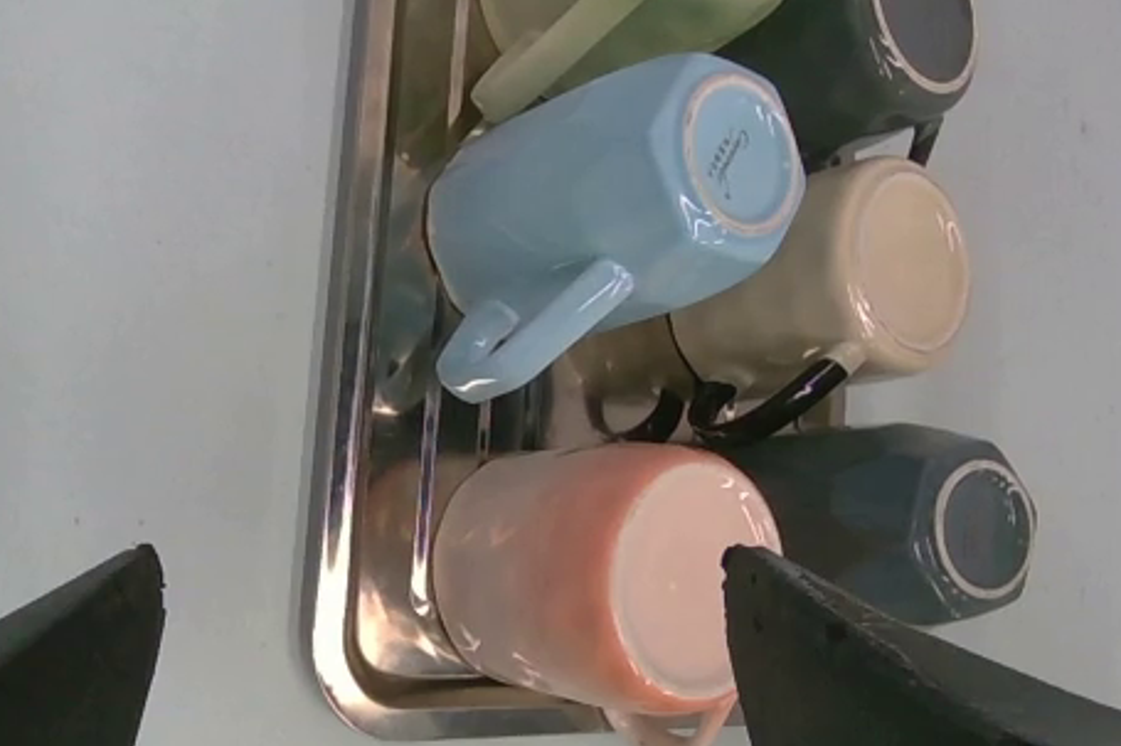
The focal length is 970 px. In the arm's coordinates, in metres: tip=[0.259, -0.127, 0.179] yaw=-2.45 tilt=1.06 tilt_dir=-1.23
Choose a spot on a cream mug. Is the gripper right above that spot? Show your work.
Cream mug: pixel (861, 296)
Where the gripper would land: (159, 555)
Gap right in the picture ≈ 0.223 m
Gap up in the picture ≈ 0.088 m
Picture right, in the arm's axes = (cos(yaw), sin(yaw)) = (cos(-2.45), sin(-2.45)) = (-0.770, -0.638)
Picture up, in the arm's axes = (-sin(yaw), cos(yaw)) = (0.638, -0.770)
Move = gap right * picture right + gap up * picture up = 0.223 * (-0.770, -0.638) + 0.088 * (0.638, -0.770) = (-0.116, -0.210) m
New position = tip + move = (0.259, -0.127) + (-0.116, -0.210) = (0.143, -0.337) m
Length of the move = sqrt((-0.116)^2 + (-0.210)^2) = 0.240 m
Lined up (within 0.02 m)? 0.240 >= 0.02, so no
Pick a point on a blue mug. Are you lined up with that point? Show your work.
Blue mug: pixel (624, 203)
Where the gripper would land: (159, 555)
Gap right in the picture ≈ 0.104 m
Gap up in the picture ≈ 0.099 m
Picture right, in the arm's axes = (cos(yaw), sin(yaw)) = (cos(-2.45), sin(-2.45)) = (-0.770, -0.638)
Picture up, in the arm's axes = (-sin(yaw), cos(yaw)) = (0.638, -0.770)
Move = gap right * picture right + gap up * picture up = 0.104 * (-0.770, -0.638) + 0.099 * (0.638, -0.770) = (-0.017, -0.143) m
New position = tip + move = (0.259, -0.127) + (-0.017, -0.143) = (0.242, -0.270) m
Length of the move = sqrt((-0.017)^2 + (-0.143)^2) = 0.144 m
Lined up (within 0.02 m)? 0.144 >= 0.02, so no
